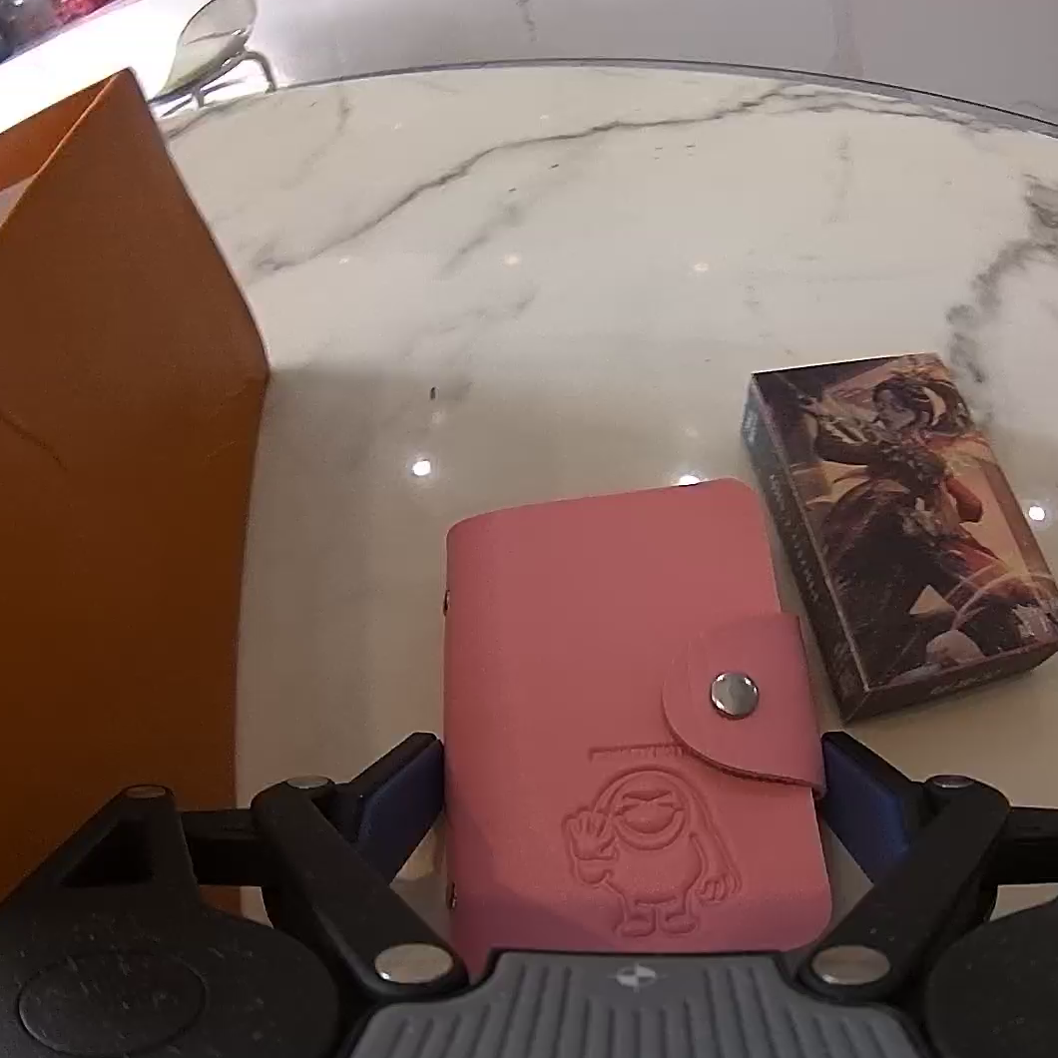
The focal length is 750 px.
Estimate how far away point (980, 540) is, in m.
0.16
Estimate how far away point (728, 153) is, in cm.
27.5
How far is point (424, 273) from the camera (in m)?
0.24
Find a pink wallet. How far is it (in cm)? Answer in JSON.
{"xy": [617, 815], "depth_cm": 12.6}
